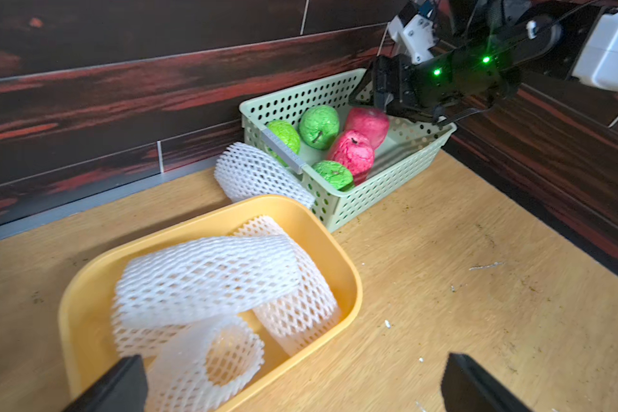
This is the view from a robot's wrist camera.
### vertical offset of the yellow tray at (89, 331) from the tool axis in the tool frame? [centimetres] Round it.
14 centimetres down.

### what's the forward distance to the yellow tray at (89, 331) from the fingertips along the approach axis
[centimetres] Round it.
14 centimetres.

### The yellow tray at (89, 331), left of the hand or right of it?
Left.

